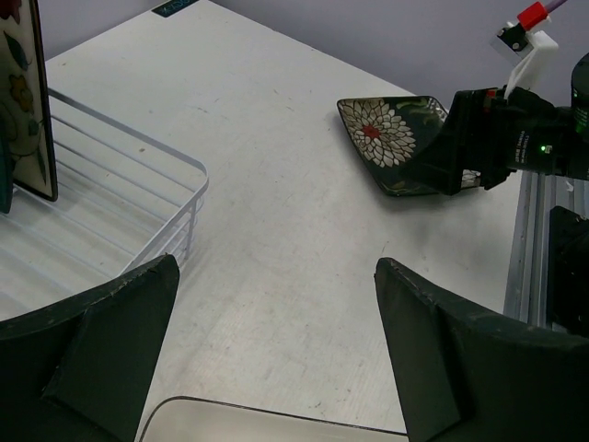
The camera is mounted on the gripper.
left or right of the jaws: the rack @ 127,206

Confirmed: left.

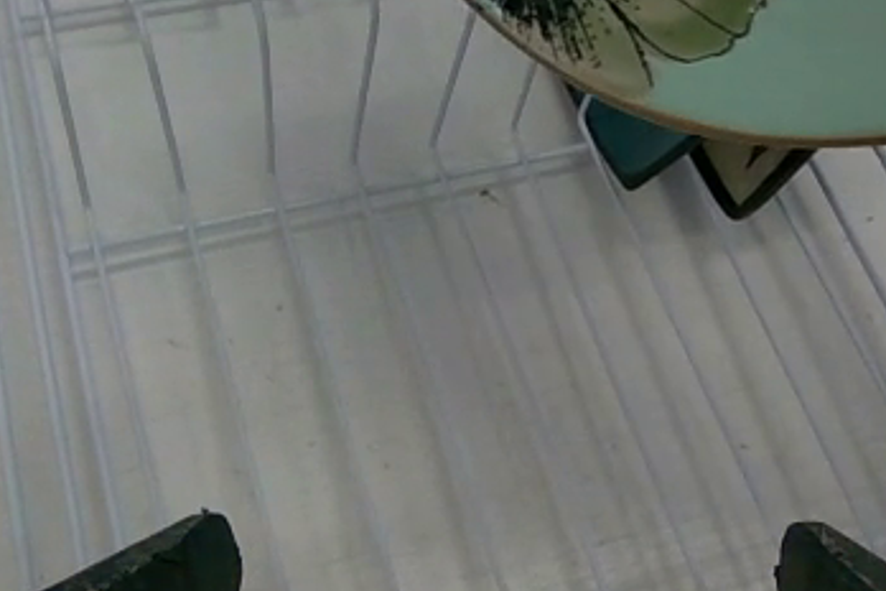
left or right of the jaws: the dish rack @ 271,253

Confirmed: left.

